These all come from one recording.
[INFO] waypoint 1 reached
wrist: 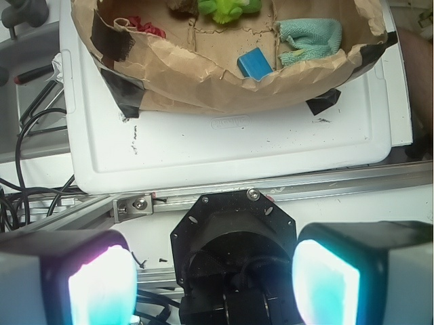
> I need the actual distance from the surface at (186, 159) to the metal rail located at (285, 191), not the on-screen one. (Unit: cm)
13.5 cm
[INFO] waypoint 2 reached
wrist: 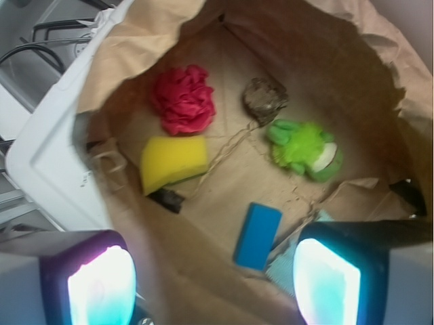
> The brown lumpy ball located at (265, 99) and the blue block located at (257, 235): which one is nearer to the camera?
The brown lumpy ball
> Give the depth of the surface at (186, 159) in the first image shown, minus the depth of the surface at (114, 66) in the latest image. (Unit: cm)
20.7 cm
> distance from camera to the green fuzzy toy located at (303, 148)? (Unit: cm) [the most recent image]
18.5 cm
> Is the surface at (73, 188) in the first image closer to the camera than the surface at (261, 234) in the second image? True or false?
False
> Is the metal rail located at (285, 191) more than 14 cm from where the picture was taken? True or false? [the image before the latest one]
True
